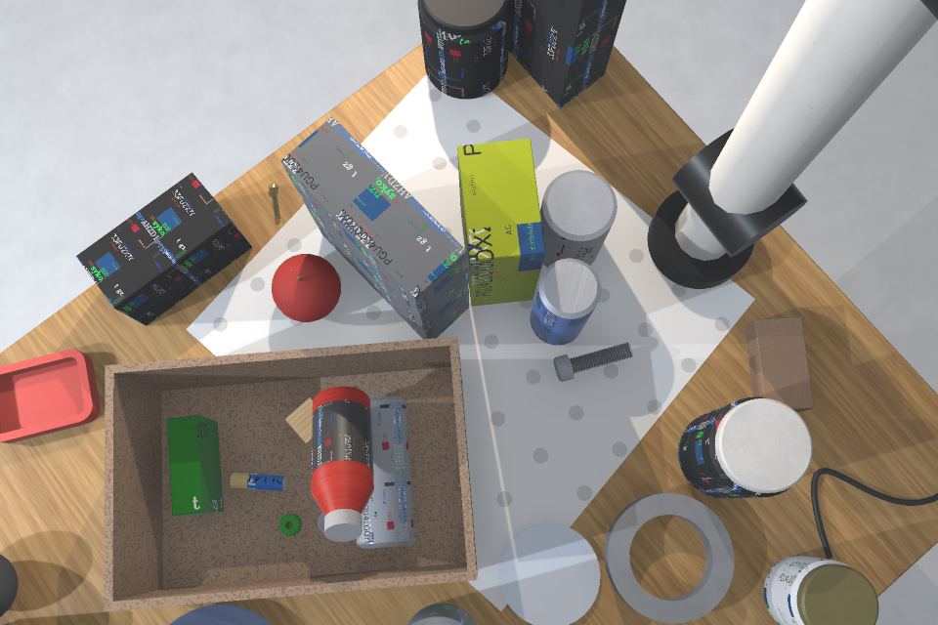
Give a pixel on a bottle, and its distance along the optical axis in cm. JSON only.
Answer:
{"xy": [342, 459], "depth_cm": 72.5}

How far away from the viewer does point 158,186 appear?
1.721 m

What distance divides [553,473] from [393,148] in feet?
1.206

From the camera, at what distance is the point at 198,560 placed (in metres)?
0.832

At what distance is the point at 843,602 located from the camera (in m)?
0.730

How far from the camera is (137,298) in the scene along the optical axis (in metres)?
0.819

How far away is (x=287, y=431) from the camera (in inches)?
33.74

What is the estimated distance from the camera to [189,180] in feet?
2.720

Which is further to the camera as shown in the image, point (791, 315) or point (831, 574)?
point (791, 315)

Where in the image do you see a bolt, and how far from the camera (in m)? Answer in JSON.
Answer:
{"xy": [589, 360], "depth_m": 0.854}

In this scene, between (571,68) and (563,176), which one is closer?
(563,176)

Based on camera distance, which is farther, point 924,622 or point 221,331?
point 924,622

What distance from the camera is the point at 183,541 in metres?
0.836

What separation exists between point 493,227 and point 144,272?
32.9 centimetres

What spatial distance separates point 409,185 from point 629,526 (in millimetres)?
400

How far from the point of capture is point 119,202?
1714 mm

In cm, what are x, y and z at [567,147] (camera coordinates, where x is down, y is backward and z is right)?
(-17.1, -92.0, 10.2)

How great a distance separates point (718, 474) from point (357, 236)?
0.352 metres

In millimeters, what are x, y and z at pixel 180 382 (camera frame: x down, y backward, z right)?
(65, -826, -268)
